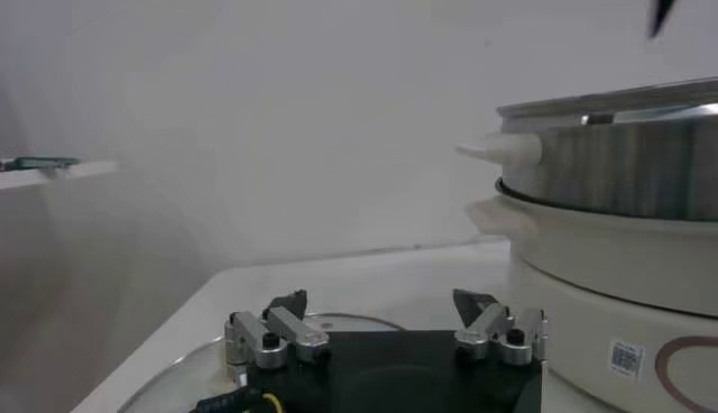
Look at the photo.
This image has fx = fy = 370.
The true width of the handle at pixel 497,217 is 28 mm.
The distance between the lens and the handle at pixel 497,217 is 305 mm.
